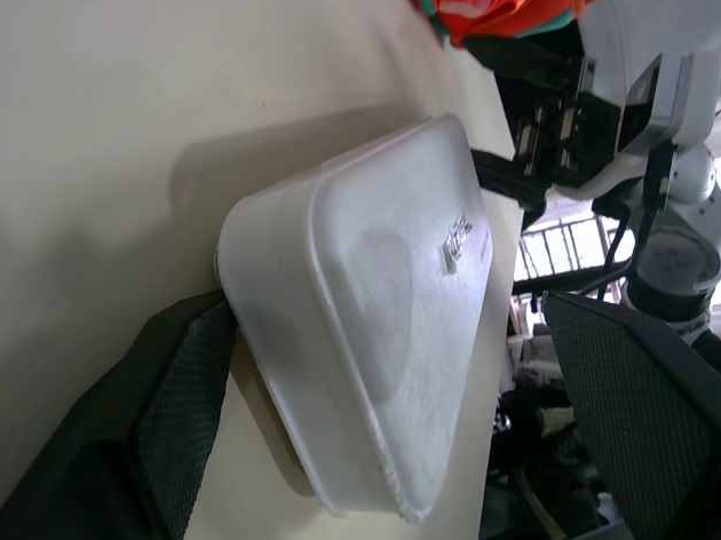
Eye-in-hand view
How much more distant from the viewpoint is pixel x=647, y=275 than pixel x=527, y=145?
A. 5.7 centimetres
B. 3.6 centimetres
A. 5.7 centimetres
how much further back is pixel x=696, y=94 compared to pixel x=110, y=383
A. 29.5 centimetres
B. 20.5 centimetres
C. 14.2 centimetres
C. 14.2 centimetres
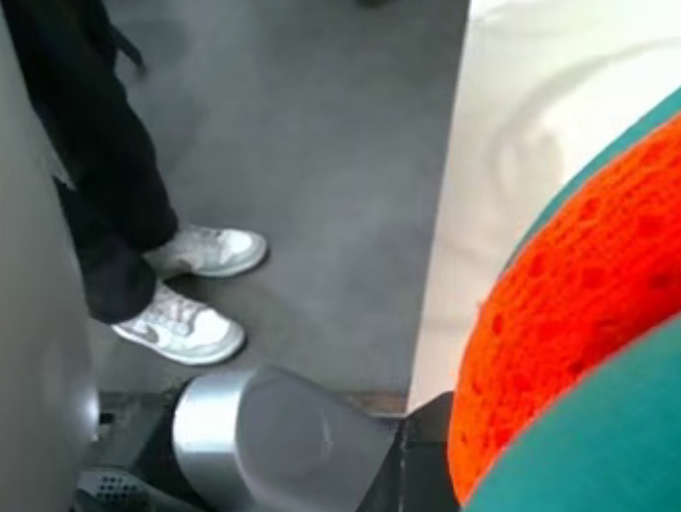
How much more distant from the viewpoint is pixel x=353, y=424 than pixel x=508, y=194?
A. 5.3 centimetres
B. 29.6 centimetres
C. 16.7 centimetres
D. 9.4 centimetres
D. 9.4 centimetres
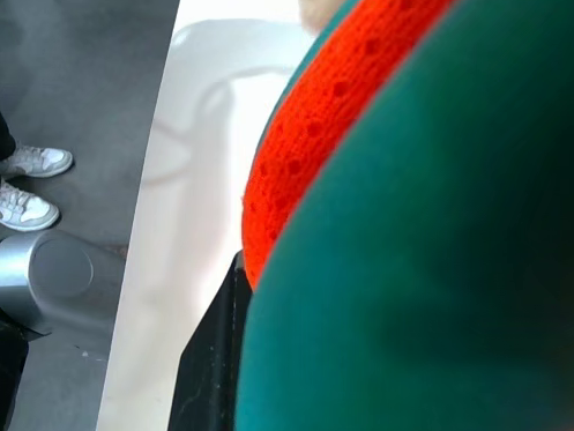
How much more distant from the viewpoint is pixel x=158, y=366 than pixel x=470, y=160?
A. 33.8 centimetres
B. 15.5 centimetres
B. 15.5 centimetres
